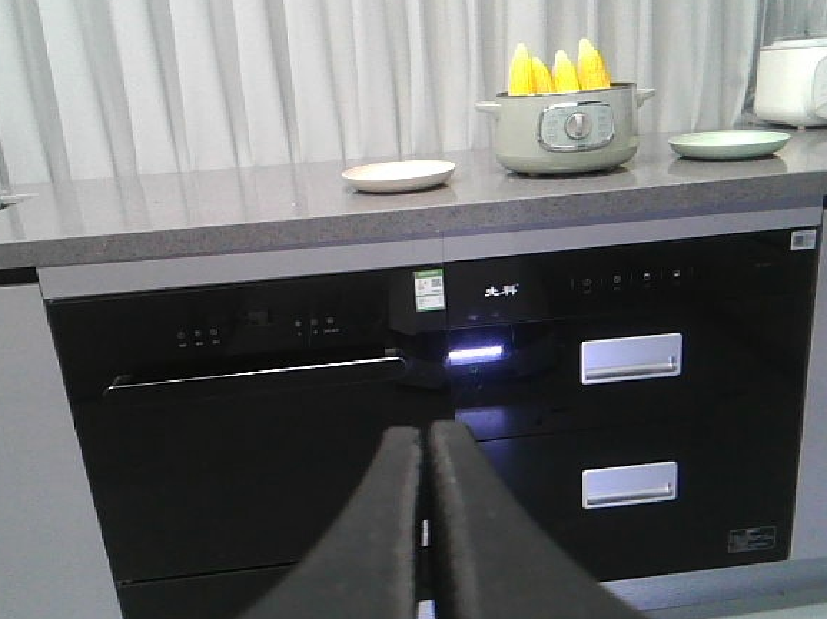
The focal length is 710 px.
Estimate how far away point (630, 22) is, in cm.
156.9
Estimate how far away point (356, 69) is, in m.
1.551
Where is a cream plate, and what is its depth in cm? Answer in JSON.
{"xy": [733, 145], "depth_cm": 116.0}
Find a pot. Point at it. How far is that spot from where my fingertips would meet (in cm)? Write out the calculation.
Where the fingertips would meet: at (422, 474), depth ≈ 12.0 cm
Pot: at (577, 130), depth ≈ 110.0 cm
Ahead = object depth - fingertip depth = 110.0 - 12.0 = 98.0 cm
Right of the fingertips ≈ 24.1 cm
Down from the fingertips ≈ -28.8 cm
Distance = √(ahead² + right² + down²) = √(98.0² + 24.1² + (-28.8)²) = 104.9 cm
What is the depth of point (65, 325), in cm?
104.1
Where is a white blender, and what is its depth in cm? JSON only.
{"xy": [816, 59], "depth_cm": 141.6}
